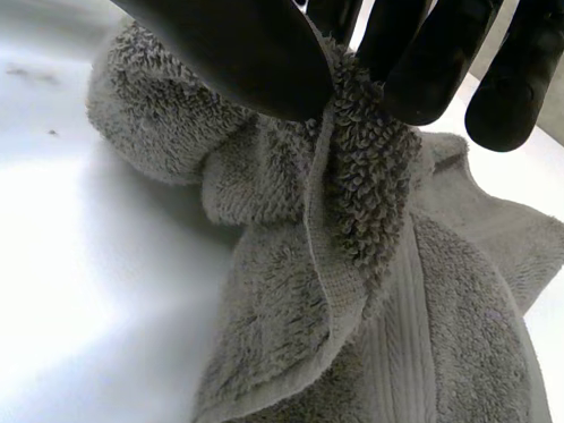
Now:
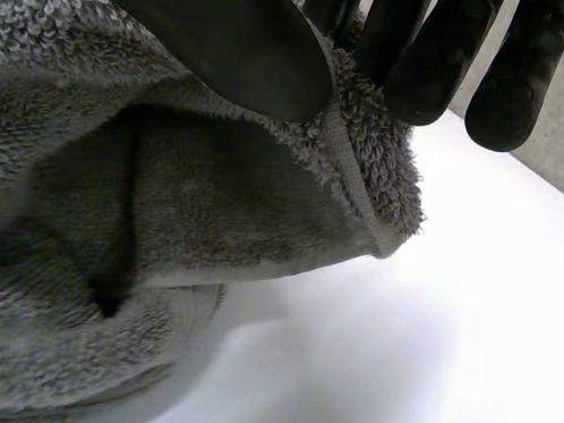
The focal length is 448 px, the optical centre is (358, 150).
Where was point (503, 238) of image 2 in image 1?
[535, 201]
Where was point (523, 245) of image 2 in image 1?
[553, 209]
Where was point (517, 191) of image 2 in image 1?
[547, 162]
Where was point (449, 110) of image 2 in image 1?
hidden
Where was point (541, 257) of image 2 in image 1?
out of view
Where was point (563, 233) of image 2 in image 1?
out of view
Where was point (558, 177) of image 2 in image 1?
out of view
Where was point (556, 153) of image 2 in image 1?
out of view
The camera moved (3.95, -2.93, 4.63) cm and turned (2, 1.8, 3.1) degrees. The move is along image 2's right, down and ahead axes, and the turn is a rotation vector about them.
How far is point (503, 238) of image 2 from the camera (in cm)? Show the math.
In image 1: (535, 201)
Lens distortion: small
Without the rotation = (535, 201) rotated by (-2, -1.8, -3.1) degrees = (523, 207)
Disparity in y = 207 - 238 = -31 px
Pixels from centre = 207 - 150 = 57 px
Depth = (focal length * move down - pixels from centre * move ahead) / disparity = (448 * (-2.93) - 57 * 4.63) / (-31) = (-1312.64 - 263.91) / (-31) = -1576.55 / (-31) = 50.9 cm
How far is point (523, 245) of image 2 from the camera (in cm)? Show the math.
In image 1: (553, 209)
Lens distortion: small
Without the rotation = (553, 209) rotated by (-2, -1.8, -3.1) degrees = (541, 214)
Disparity in y = 214 - 245 = -31 px
Pixels from centre = 214 - 150 = 64 px
Depth = (focal length * move down - pixels from centre * move ahead) / disparity = (448 * (-2.93) - 64 * 4.63) / (-31) = (-1312.64 - 296.32) / (-31) = -1608.96 / (-31) = 51.9 cm
